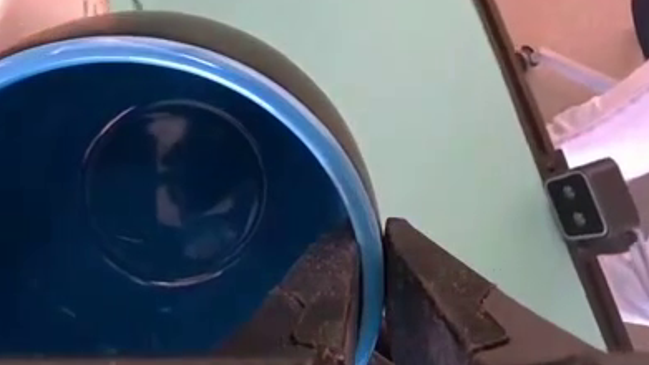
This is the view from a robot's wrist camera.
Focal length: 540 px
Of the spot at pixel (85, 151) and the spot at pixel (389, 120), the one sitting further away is the spot at pixel (389, 120).
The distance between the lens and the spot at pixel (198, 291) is 0.156 metres.
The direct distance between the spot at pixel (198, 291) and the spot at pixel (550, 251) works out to 0.288 metres.
